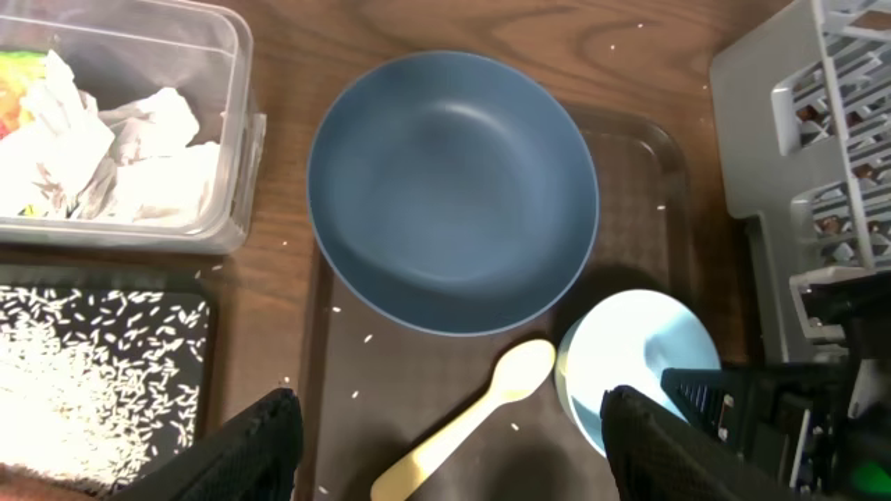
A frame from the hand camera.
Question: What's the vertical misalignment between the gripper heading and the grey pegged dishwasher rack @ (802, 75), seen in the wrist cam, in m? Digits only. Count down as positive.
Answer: -0.041

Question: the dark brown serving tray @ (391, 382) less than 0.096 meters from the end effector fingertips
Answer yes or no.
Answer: no

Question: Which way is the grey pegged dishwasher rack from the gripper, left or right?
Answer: right

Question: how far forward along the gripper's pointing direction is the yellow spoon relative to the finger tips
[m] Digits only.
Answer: 0.190

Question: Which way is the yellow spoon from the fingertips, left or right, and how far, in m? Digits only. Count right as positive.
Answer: +0.055

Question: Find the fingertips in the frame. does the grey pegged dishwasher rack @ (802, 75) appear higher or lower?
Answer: higher

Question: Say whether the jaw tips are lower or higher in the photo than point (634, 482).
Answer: higher

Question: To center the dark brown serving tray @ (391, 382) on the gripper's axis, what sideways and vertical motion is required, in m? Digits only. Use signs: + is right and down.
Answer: (-0.040, +0.149)

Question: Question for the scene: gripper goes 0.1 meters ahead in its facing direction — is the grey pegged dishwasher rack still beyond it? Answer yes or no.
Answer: yes

